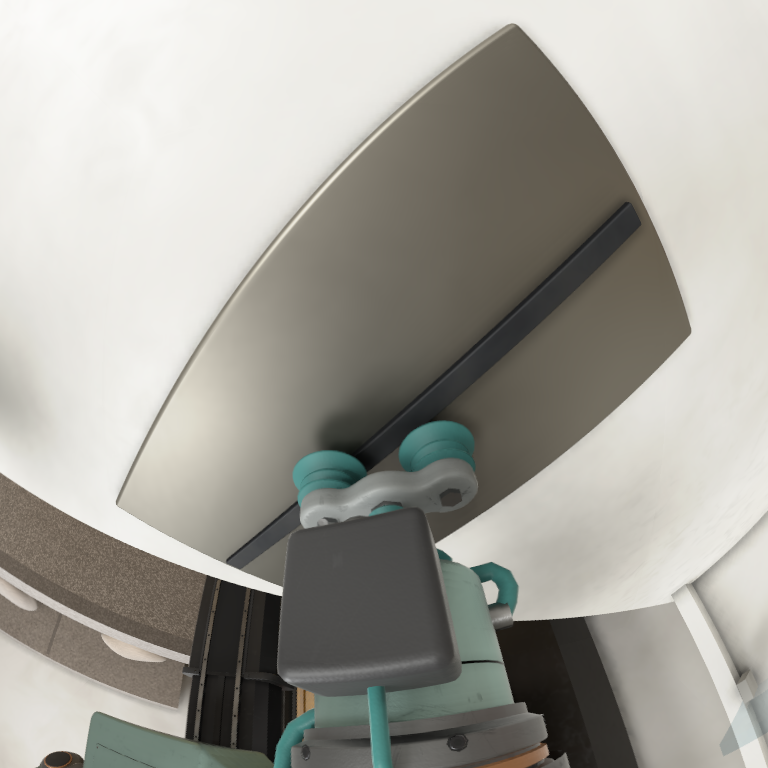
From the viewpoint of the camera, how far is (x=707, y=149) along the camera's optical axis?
0.330 ft

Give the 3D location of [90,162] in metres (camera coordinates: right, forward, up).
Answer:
(-0.117, 0.089, 0.089)

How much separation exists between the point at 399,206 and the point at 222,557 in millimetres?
232

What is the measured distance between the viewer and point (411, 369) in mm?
144

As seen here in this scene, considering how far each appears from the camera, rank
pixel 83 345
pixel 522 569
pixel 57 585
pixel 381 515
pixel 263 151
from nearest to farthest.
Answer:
pixel 381 515, pixel 263 151, pixel 83 345, pixel 522 569, pixel 57 585

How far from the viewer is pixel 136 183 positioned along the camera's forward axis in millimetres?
99

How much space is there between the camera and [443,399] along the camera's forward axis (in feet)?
0.488

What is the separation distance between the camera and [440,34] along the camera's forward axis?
3.26 inches

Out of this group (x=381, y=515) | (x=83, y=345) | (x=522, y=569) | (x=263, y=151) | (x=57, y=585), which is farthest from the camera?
(x=57, y=585)

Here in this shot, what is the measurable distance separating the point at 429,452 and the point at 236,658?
2.370ft

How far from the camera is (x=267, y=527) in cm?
18.7

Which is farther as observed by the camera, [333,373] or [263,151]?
[333,373]

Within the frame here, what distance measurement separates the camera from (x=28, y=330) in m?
0.119

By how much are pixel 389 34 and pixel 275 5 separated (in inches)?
1.70

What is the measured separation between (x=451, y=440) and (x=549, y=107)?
134 mm

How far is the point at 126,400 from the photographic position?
0.147 metres

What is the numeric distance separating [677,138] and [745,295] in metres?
0.125

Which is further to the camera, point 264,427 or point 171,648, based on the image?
point 171,648

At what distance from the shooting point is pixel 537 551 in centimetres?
25.4

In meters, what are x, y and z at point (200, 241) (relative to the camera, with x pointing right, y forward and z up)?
(-0.069, 0.116, 0.054)

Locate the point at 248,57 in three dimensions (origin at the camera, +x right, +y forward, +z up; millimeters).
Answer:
(-47, 82, 114)

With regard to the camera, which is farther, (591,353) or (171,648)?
(171,648)

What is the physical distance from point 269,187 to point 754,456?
527 millimetres
